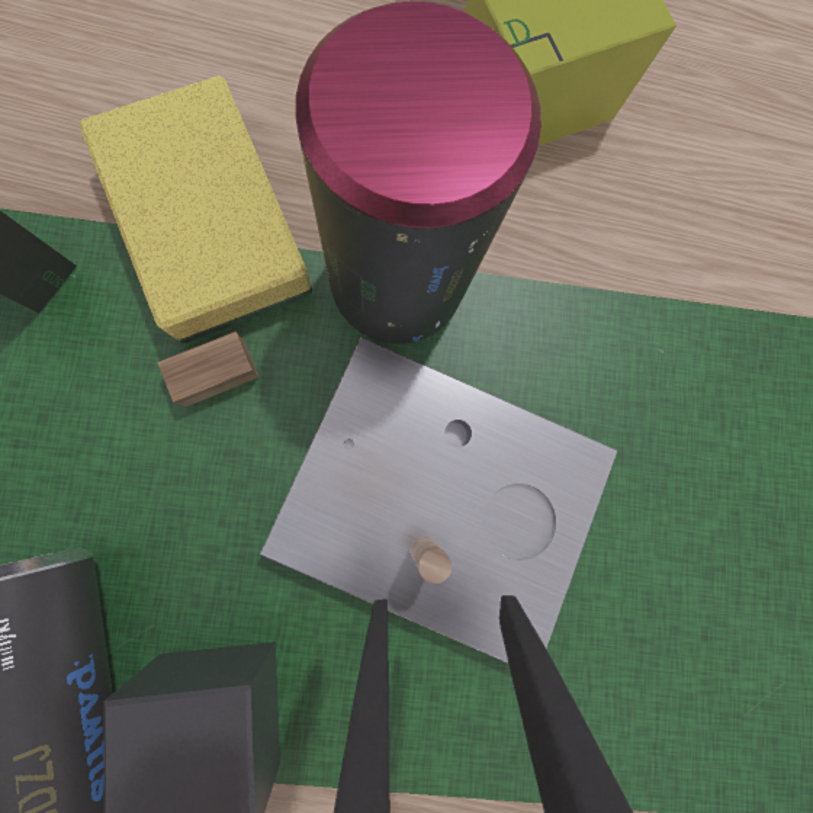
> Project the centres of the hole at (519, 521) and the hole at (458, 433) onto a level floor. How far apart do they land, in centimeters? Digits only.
4.8
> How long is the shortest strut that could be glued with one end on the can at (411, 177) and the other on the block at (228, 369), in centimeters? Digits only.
4.7
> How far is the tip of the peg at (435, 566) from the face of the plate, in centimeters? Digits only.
3.9
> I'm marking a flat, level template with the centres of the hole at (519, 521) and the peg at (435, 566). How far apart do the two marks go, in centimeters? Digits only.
4.5
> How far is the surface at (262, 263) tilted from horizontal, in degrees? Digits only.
0
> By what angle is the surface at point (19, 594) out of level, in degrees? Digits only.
37
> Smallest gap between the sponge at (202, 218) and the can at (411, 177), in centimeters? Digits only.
0.9
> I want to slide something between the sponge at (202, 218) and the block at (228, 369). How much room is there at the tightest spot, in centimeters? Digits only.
0.9
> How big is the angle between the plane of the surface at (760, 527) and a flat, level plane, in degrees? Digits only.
0
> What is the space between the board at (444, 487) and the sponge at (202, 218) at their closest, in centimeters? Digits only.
3.5
